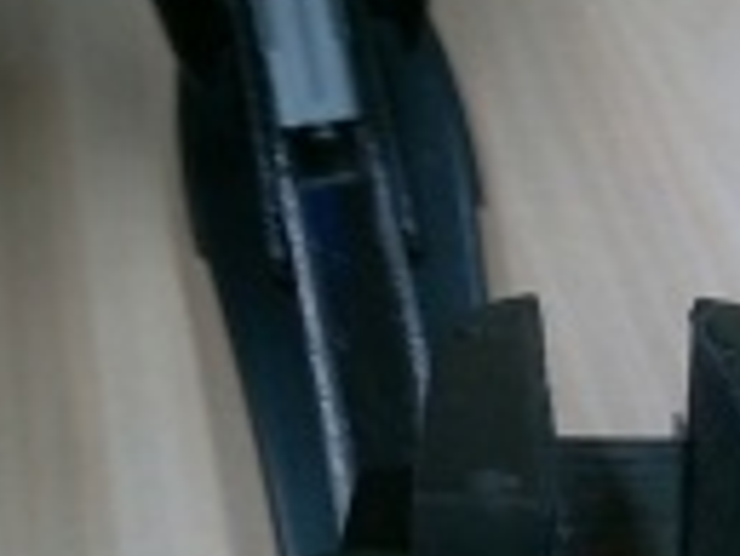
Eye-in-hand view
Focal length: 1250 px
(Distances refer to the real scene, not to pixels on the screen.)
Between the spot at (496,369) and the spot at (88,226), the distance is 16.7 cm.
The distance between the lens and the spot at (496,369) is 8.7 cm.
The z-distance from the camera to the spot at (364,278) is 18.8 cm.
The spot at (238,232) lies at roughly 22.6 cm from the camera.
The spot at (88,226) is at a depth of 24.2 cm.
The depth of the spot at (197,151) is 23.6 cm.
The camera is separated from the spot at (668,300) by 22.6 cm.
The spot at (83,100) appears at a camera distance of 25.4 cm.
